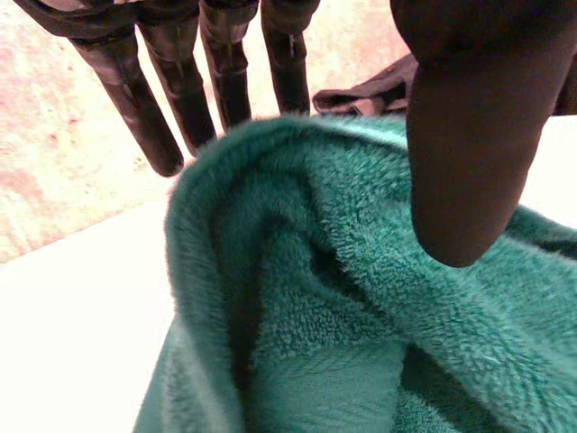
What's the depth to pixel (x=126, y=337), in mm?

Approximately 267 mm

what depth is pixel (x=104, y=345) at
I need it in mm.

Approximately 264 mm

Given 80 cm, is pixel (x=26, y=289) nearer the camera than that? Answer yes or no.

Yes

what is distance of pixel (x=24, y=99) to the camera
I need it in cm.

Approximately 50.9 cm

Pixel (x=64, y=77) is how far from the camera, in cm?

Approximately 53.9 cm

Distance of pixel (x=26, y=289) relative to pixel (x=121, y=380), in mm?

Approximately 260 mm

